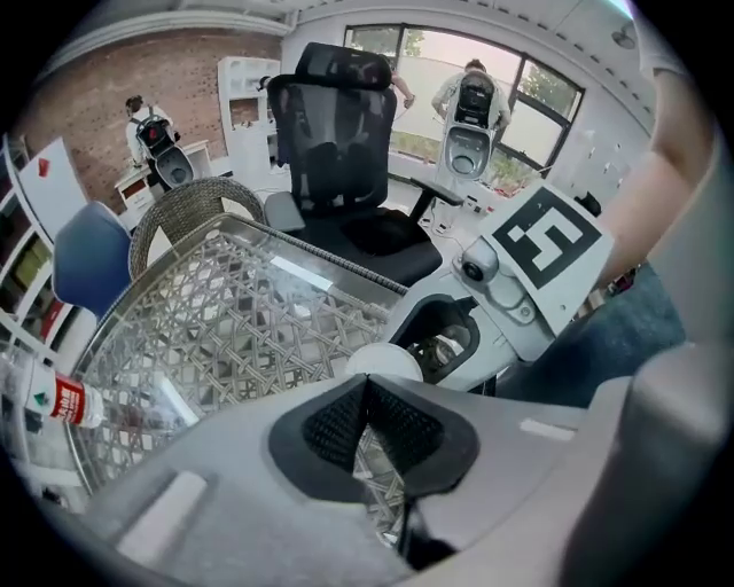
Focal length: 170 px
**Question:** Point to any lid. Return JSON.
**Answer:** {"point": [384, 362]}

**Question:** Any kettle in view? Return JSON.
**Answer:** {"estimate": false}

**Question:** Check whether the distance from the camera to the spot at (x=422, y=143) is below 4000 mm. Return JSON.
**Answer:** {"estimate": true}

